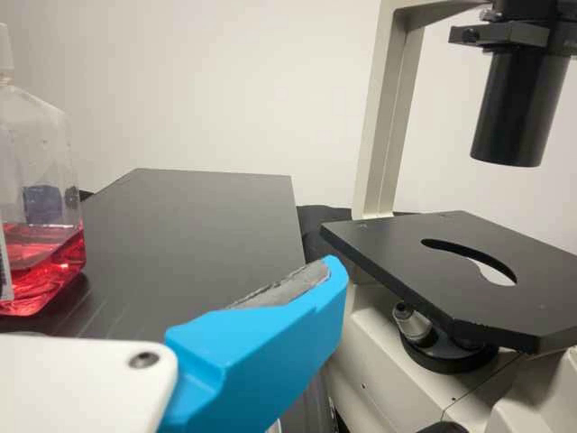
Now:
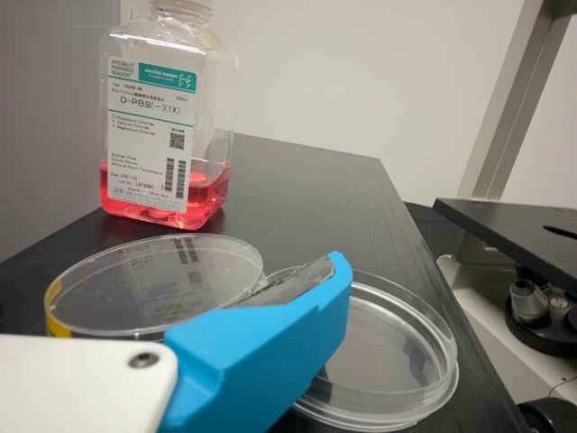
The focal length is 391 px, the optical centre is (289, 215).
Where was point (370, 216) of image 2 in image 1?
[257, 254]
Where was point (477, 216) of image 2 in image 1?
[359, 240]
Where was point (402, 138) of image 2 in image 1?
[322, 146]
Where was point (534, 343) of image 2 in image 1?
[426, 362]
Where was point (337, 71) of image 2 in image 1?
[248, 88]
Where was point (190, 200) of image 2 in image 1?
[18, 284]
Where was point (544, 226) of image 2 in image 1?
[422, 241]
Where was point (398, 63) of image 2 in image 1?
[306, 74]
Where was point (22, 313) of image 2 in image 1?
out of view
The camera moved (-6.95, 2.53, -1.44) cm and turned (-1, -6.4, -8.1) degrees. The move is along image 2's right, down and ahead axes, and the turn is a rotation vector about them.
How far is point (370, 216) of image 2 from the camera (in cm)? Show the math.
In image 1: (257, 254)
Lens distortion: small
Corrected for the turn = (257, 254) rotated by (1, 6.4, 8.1) degrees = (296, 245)
Shift in x = 296 - 370 = -74 px
Pixels from centre = 296 - 289 = 7 px
Depth = (focal length * move right - pixels from centre * move ahead) / shift = (391 * (-6.95) - 7 * (-1.44)) / (-74) = (-2717.45 - (-10.08)) / (-74) = -2707.37 / (-74) = 36.6 cm
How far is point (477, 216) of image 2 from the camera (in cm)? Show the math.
In image 1: (359, 240)
Lens distortion: small
Corrected for the turn = (359, 240) rotated by (1, 6.4, 8.1) degrees = (401, 247)
Shift in x = 401 - 477 = -76 px
Pixels from centre = 401 - 289 = 112 px
Depth = (focal length * move right - pixels from centre * move ahead) / shift = (391 * (-6.95) - 112 * (-1.44)) / (-76) = (-2717.45 - (-161.28)) / (-76) = -2556.17 / (-76) = 33.6 cm
